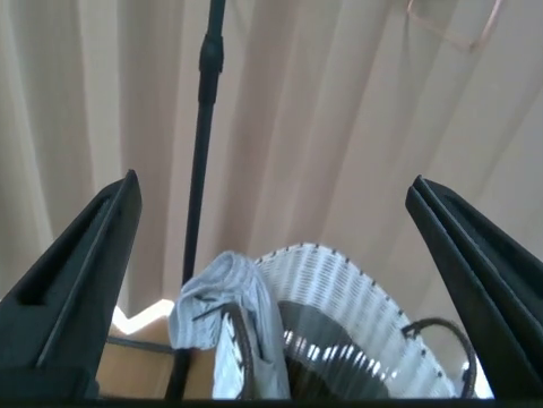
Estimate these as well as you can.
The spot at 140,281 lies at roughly 99.4 cm from the camera.
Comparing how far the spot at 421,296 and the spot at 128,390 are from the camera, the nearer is the spot at 128,390.
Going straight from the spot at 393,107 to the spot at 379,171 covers 14.3 cm.
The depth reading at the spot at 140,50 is 66.2 cm.
